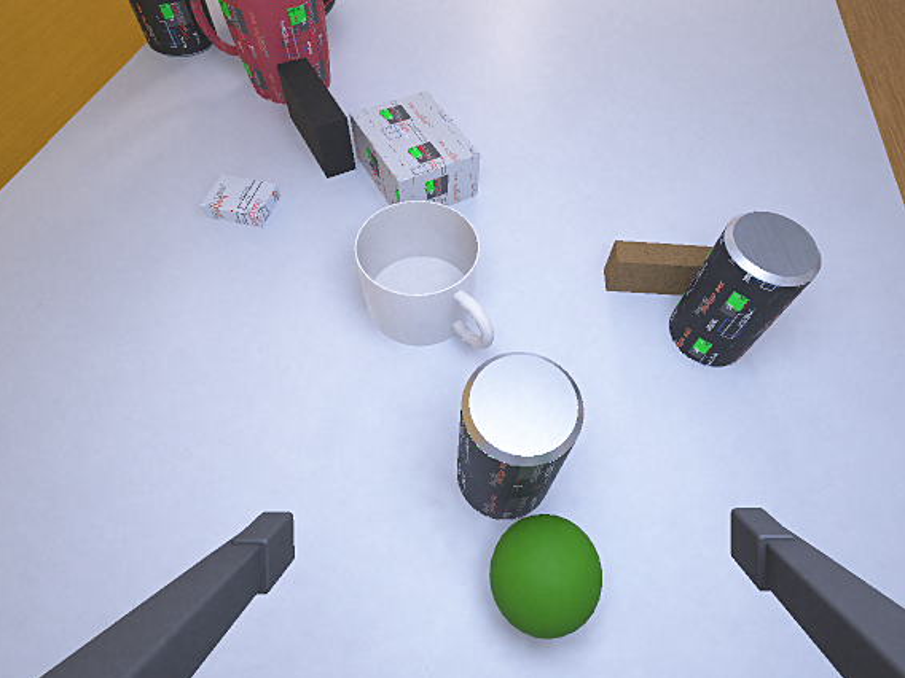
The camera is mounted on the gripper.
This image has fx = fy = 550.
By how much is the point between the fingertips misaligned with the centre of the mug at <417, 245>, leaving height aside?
~24 cm
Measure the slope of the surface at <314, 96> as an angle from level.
~0°
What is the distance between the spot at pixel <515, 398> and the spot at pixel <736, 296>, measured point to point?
~19 cm
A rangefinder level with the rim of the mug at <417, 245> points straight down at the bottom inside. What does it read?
~7 cm
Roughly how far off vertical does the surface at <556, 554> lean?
~81°
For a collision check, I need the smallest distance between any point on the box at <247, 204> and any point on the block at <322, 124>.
~5 cm
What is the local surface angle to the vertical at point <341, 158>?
~0°
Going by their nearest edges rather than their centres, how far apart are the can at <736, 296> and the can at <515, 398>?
~15 cm
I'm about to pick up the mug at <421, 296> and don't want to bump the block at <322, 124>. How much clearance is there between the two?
~13 cm
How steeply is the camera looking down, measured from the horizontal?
~60°
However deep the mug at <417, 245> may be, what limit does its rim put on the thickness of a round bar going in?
~9 cm
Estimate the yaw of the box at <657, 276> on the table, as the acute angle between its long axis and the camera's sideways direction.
~3°
